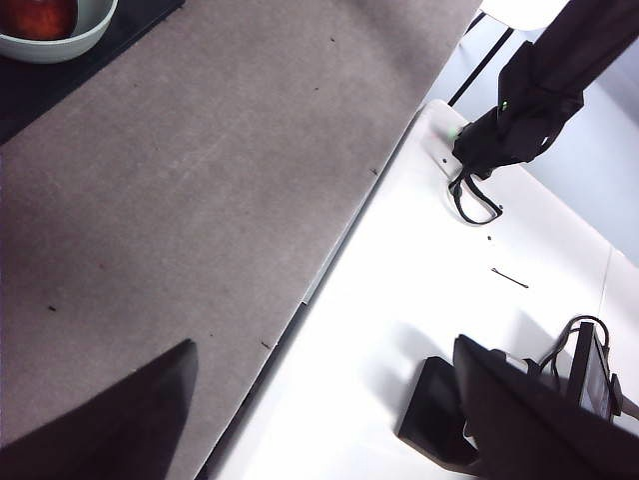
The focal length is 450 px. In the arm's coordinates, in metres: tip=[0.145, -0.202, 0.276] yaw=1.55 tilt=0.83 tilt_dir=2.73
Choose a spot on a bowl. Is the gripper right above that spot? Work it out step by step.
Bowl: pixel (70, 34)
Where the gripper would land: (197, 401)
Error right in the image ≈ -0.132 m
Error up in the image ≈ 0.267 m
Image right, in the arm's axes = (cos(yaw), sin(yaw)) = (cos(1.55), sin(1.55)) = (0.021, 1.000)
Image up, in the arm's axes = (-sin(yaw), cos(yaw)) = (-1.000, 0.021)
Move = error right * image right + error up * image up = -0.132 * (0.021, 1.000) + 0.267 * (-1.000, 0.021) = (-0.270, -0.126) m
New position = tip + move = (0.145, -0.202) + (-0.270, -0.126) = (-0.125, -0.328) m
Length of the move = sqrt((-0.270)^2 + (-0.126)^2) = 0.298 m
Lined up (within 0.02 m)? 0.298 >= 0.02, so no
